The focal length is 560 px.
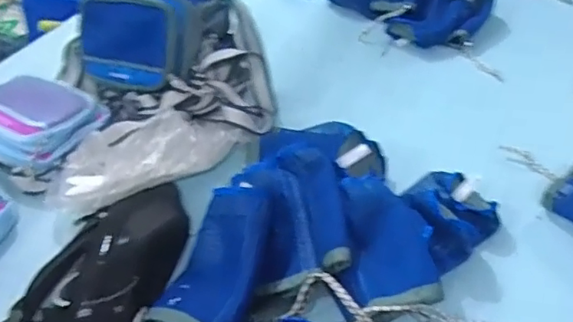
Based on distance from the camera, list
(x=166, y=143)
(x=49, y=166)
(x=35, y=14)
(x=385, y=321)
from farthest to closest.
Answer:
(x=35, y=14) > (x=49, y=166) > (x=166, y=143) > (x=385, y=321)

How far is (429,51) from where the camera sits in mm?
1227

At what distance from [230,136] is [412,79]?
43.6 centimetres

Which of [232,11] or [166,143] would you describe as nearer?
[166,143]

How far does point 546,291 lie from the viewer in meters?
0.743

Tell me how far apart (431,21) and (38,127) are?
0.811 metres

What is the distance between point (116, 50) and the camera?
97.5 cm

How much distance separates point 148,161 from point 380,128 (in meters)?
0.436

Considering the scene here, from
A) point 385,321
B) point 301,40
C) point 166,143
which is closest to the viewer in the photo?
point 385,321

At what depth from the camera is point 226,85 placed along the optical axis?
38.37 inches

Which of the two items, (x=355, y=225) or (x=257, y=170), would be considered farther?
(x=257, y=170)

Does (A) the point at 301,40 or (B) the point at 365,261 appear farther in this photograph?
(A) the point at 301,40

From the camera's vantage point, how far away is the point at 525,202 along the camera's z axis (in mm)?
868

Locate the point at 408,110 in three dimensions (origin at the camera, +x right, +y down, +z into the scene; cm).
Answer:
(23.5, -9.5, 108.1)

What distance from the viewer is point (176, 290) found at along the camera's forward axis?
29.79 inches

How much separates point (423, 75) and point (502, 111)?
18.3 centimetres

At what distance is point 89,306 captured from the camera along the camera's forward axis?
676mm

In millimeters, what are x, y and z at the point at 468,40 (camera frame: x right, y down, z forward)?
(401, -264, 1245)

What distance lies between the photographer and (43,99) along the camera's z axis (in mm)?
957

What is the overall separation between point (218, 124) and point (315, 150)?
234 millimetres

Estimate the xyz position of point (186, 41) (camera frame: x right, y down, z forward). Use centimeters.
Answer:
(-15.4, -18.6, 91.2)

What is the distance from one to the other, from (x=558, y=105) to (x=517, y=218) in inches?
12.86

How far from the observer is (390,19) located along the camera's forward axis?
127.5 cm
